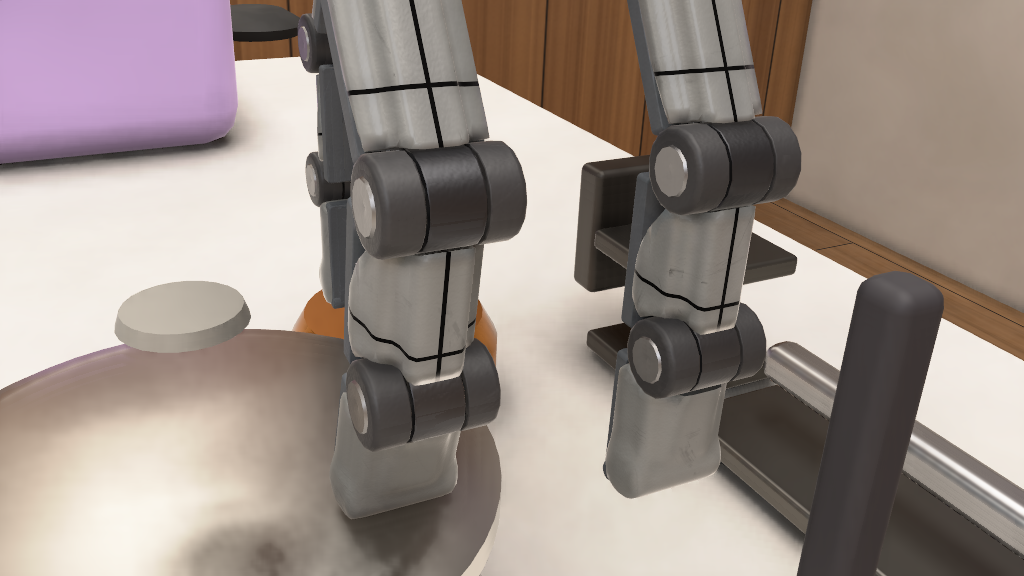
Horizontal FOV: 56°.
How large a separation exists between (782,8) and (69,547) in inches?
103.48

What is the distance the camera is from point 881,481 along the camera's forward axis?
0.14m

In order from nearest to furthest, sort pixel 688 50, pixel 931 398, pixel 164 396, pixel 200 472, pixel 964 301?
1. pixel 688 50
2. pixel 200 472
3. pixel 164 396
4. pixel 931 398
5. pixel 964 301

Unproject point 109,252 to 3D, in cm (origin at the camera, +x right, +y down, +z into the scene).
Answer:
(-19.5, -1.7, 47.2)

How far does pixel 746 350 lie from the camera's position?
0.18m

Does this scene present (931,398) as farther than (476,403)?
Yes

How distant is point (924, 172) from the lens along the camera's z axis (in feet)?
7.73

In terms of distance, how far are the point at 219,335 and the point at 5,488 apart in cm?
5.2

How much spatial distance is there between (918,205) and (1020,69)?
1.352 feet

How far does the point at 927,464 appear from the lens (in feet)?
0.91

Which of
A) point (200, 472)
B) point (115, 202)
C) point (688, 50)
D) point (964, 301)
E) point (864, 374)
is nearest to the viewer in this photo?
point (864, 374)

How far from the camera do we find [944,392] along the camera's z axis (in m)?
0.38

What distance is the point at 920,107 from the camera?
2.34 m

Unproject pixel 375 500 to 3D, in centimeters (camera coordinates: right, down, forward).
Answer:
(-2.4, 3.8, 17.3)

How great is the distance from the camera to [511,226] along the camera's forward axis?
13.9 centimetres

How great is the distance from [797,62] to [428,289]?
2.70m

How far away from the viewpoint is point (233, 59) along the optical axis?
609 millimetres

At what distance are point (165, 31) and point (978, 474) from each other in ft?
1.62

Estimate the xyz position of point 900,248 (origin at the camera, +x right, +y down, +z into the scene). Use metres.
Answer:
(0.984, -0.100, 2.462)

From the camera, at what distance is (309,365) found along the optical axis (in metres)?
0.23

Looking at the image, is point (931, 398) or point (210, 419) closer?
point (210, 419)

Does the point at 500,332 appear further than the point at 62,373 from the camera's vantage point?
Yes
